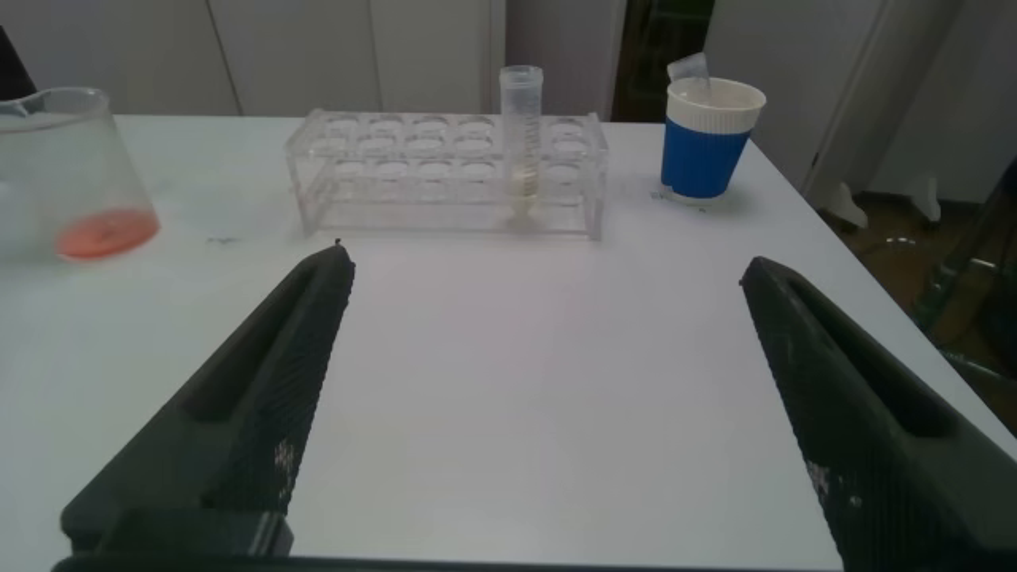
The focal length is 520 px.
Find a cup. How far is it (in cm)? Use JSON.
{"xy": [711, 112], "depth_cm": 39.8}
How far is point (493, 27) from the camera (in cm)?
101.2
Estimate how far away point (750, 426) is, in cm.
27.9
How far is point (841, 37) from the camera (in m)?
1.321
